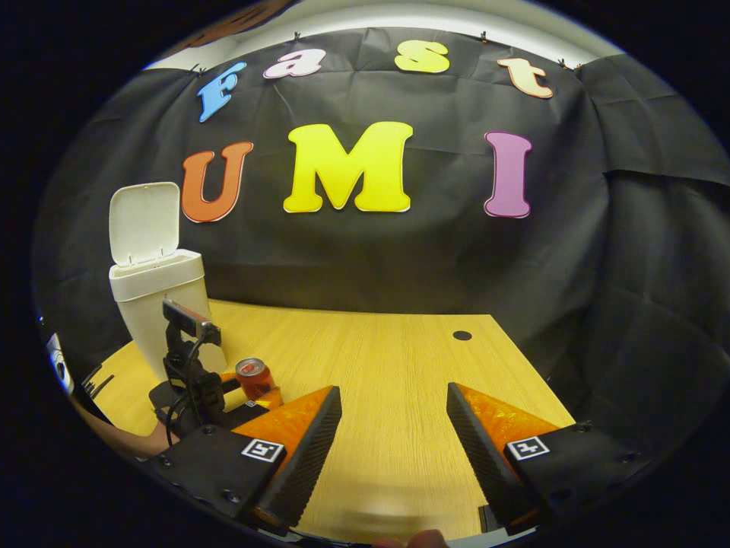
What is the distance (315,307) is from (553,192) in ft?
2.917

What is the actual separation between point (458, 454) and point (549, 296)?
26.50 inches

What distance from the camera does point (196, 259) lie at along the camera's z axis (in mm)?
380

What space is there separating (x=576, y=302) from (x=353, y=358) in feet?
2.580

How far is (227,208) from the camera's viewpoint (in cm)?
66.3

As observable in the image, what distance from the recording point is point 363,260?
0.695 m

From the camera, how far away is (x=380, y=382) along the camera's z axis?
46.5cm

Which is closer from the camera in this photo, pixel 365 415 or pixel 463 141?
pixel 365 415

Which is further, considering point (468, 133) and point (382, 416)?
point (468, 133)

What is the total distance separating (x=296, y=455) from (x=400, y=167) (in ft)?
2.210

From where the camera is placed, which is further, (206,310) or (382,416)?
(206,310)

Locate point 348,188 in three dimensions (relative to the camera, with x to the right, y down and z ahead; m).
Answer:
(-0.049, -0.262, 0.622)

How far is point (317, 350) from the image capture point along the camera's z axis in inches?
22.77

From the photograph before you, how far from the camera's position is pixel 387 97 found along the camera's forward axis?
0.541 metres

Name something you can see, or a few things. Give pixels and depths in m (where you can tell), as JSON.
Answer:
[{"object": "bin", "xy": [154, 304]}, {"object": "can", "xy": [252, 378], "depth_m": 0.318}]

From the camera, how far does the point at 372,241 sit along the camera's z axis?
2.176ft

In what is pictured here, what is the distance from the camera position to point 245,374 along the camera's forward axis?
1.040ft

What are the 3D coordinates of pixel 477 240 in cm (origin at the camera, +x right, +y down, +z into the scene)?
(32.0, -11.4, 64.2)
